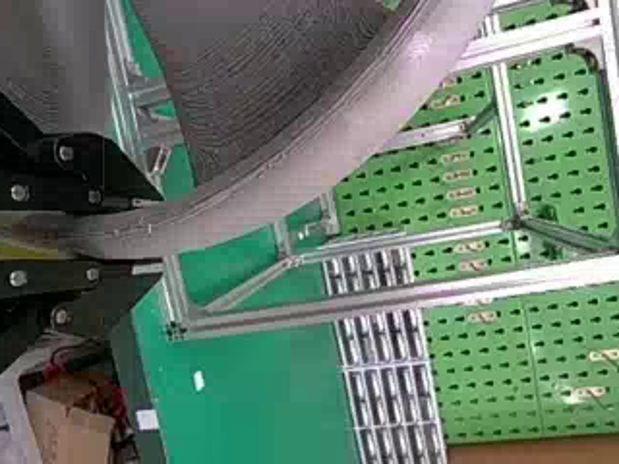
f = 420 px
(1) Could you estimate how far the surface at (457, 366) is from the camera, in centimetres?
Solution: 117.7 cm
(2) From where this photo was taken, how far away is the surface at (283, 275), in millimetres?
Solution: 830 mm
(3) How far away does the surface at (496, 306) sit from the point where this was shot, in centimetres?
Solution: 113.3 cm
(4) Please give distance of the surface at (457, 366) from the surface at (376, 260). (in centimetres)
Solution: 43.4 cm
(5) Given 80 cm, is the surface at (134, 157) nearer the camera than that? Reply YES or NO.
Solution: YES
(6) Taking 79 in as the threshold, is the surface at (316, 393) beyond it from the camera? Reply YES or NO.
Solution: NO
